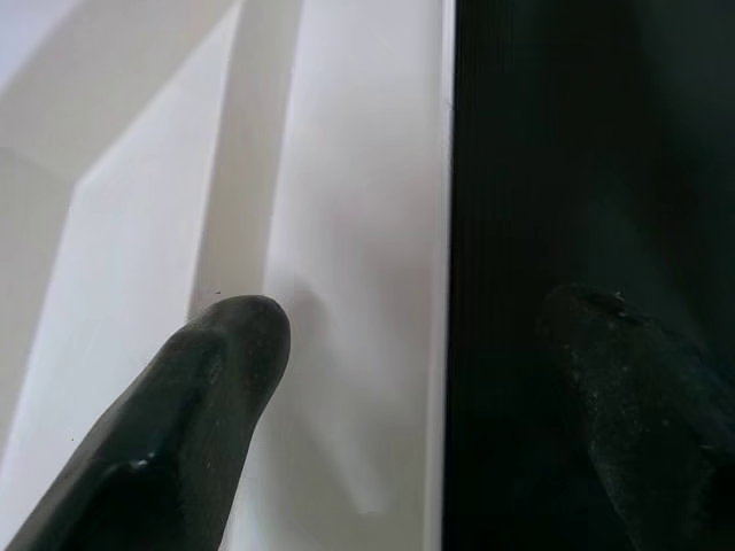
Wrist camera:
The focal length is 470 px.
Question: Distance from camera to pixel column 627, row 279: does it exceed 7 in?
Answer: no

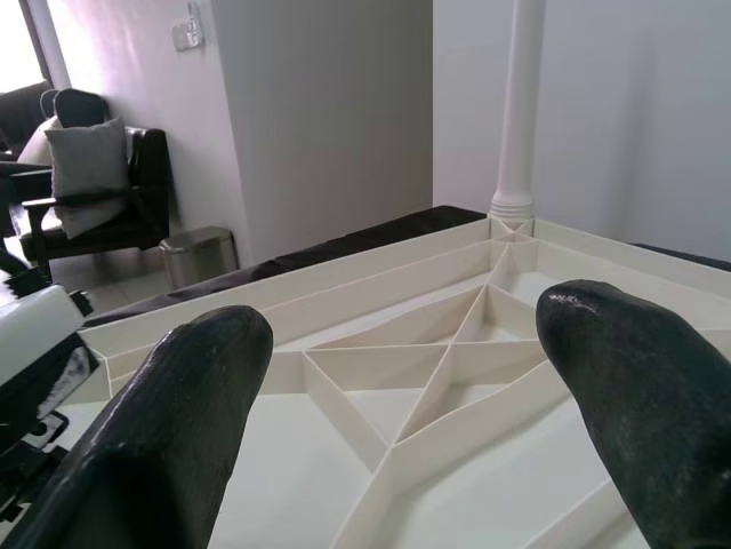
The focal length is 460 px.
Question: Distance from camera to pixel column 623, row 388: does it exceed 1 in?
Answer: yes

